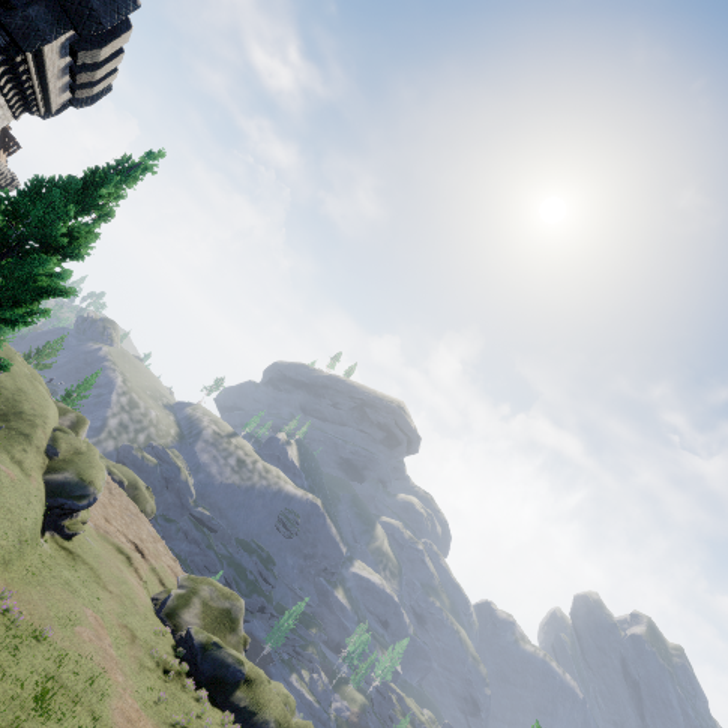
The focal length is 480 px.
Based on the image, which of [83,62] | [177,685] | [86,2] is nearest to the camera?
[86,2]

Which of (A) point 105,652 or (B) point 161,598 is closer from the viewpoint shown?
(A) point 105,652

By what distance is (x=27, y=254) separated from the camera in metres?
10.9

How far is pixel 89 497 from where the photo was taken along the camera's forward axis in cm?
4236

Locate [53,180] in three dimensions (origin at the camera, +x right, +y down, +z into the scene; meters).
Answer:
(-6.98, -4.21, 10.90)

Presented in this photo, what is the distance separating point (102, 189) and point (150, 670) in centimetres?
3356

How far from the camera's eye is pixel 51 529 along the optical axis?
137 ft

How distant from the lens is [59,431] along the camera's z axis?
47499mm

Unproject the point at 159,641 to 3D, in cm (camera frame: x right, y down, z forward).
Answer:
(-1475, 1993, 3769)

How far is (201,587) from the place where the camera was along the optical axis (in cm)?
4668

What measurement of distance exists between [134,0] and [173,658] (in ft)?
130

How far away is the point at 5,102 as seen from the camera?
16573 mm

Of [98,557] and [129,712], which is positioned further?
[98,557]

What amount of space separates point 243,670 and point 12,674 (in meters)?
18.0

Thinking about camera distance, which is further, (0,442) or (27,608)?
(0,442)

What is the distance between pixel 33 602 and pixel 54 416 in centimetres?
2730

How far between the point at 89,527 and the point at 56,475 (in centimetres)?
1223

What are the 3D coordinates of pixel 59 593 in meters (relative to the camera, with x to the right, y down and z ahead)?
(-18.62, 13.84, 31.84)

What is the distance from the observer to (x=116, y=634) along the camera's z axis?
34.0 m

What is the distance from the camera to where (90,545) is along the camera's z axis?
46116 millimetres

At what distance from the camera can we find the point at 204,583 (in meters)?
47.4

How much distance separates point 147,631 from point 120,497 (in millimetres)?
36005

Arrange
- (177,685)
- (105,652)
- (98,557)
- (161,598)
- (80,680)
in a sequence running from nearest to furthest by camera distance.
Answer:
(80,680)
(105,652)
(177,685)
(98,557)
(161,598)
